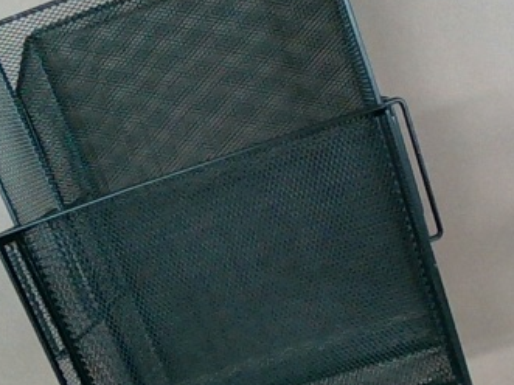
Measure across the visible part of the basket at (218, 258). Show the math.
Physical size: about 31.2 cm
Edge pixels: (17, 290), (418, 148)
Size in pixels = sqrt((418 - 17)^2 + (290 - 148)^2) = 425 px
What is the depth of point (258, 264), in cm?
50.4
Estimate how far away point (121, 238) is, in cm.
50.5
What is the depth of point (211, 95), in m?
0.48
